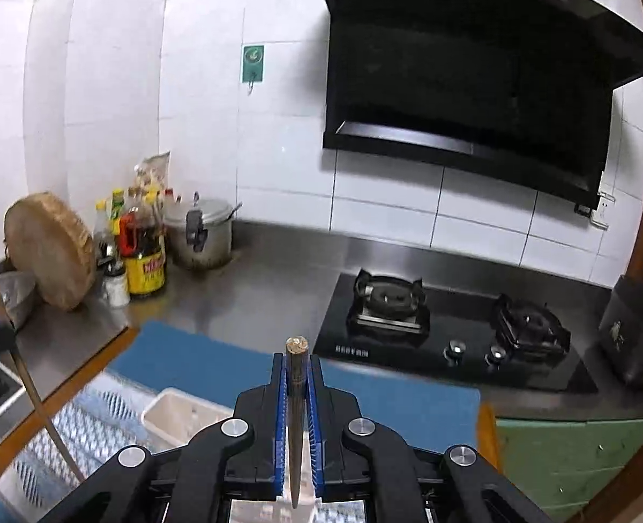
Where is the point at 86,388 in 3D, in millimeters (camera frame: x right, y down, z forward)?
(-416, 223, 446)

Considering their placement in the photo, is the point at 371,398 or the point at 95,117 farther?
the point at 95,117

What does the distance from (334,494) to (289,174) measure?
1.021 meters

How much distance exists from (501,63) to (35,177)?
4.572ft

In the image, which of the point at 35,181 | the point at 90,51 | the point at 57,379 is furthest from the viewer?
the point at 35,181

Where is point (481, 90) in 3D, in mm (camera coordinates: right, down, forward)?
(446, -467, 739)

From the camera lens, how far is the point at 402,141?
2.843 feet

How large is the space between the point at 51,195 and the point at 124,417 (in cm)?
58.9

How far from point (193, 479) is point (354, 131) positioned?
3.105 feet

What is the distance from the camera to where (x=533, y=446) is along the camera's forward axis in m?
0.567

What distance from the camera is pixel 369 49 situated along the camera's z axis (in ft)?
2.489

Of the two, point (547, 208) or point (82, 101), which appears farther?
point (547, 208)

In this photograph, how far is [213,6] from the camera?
83.8cm

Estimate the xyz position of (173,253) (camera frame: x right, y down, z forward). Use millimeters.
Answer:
(-457, -27, 956)

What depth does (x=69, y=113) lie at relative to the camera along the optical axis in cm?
63.0

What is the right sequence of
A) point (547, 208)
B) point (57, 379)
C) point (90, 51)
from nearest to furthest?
point (57, 379)
point (90, 51)
point (547, 208)

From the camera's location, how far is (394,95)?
80.3 centimetres

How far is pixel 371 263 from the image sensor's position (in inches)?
41.42

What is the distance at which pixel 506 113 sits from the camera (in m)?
0.747

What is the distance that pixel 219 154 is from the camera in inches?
40.90

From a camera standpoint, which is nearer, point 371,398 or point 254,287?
point 371,398

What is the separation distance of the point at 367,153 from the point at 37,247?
93.7 cm

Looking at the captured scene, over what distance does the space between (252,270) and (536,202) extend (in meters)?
0.944
